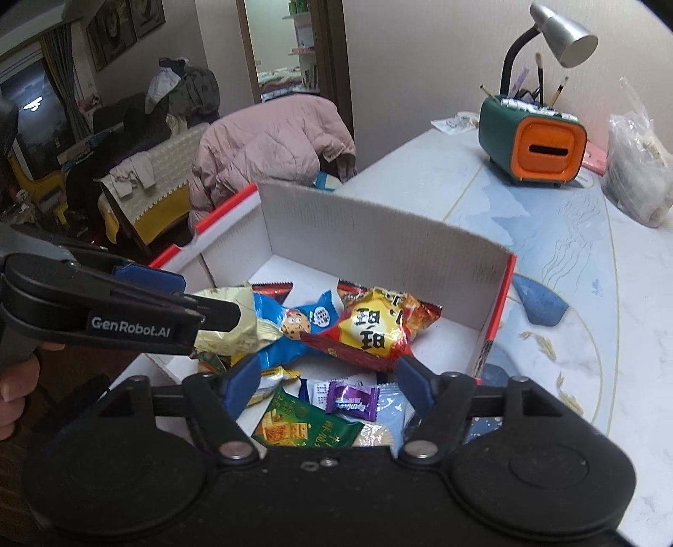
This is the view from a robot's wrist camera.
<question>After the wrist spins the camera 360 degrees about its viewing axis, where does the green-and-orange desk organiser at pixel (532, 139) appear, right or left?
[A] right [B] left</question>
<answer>A</answer>
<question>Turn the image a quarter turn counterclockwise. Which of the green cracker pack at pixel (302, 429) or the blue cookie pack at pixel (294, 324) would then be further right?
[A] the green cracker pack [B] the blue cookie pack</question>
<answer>A</answer>
